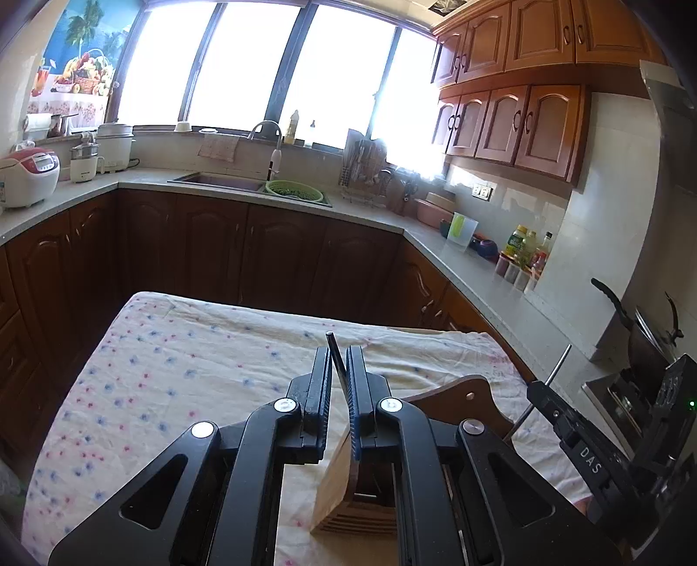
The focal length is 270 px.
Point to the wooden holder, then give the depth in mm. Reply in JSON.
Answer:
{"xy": [348, 491], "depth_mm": 120}

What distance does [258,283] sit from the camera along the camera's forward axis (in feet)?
4.158

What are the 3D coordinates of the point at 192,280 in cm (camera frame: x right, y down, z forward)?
(-70.9, -2.8, 120.7)

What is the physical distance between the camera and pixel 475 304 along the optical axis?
2.258 ft

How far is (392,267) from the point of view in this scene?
4.215 ft

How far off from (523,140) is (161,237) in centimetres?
167.0

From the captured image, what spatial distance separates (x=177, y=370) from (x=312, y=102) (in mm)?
1806

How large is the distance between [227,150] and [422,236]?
1.237 m

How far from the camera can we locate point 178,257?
113.9 cm

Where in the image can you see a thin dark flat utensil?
(336,362)

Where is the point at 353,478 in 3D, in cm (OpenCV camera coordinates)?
(1.1, 11.1, 12.6)

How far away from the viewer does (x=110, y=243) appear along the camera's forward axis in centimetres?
97.6

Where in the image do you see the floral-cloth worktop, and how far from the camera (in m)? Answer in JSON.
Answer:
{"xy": [174, 357], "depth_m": 0.317}

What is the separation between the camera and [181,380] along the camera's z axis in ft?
0.947

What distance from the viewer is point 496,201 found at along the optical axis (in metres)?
1.295

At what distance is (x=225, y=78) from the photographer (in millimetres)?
1324

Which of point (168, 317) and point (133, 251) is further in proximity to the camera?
point (133, 251)

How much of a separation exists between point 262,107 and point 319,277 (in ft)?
4.107

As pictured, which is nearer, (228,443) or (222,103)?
(228,443)

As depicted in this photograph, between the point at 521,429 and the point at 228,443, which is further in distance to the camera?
the point at 521,429
